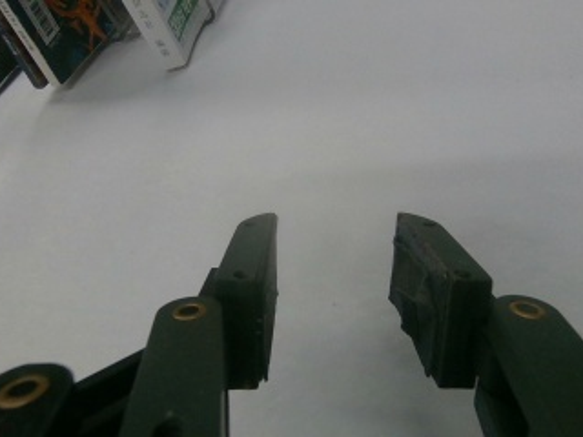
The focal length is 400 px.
What's the depth of the point at (470,75) in this frame? Roughly is fine. Answer: 17cm
what's the real distance the point at (77,102) to the point at (470,75)
Roughly is fine. Answer: 25cm
Checking: how far is the point at (343,330) from the point at (263,179)? Roughly is fine. Answer: 8cm
Give the depth of the point at (261,314) relative to the camera. Roughly is fine. Answer: 7cm
